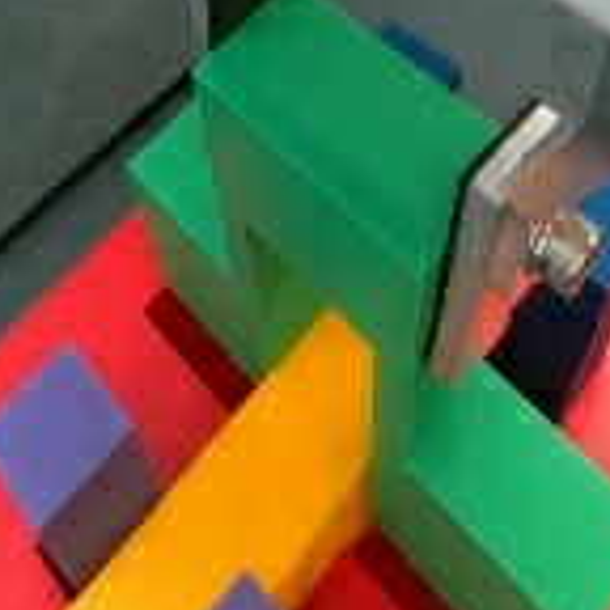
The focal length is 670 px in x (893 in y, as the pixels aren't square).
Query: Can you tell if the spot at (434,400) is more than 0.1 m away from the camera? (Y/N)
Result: Y.
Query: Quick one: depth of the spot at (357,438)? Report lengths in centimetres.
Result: Approximately 18.8 cm.
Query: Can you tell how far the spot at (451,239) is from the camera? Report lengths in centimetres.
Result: It's about 12.1 cm away.
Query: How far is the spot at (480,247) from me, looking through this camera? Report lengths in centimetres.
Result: 11.5 cm from the camera.
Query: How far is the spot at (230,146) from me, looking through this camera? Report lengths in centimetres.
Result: About 15.2 cm.
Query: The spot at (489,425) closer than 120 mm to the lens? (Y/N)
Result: N.
